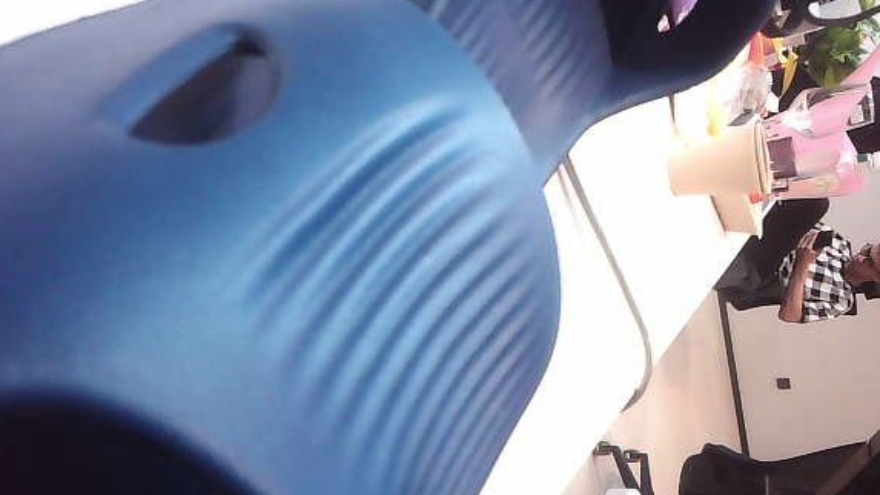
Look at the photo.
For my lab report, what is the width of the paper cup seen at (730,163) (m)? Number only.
0.062
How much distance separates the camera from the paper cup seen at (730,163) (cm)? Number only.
75.2
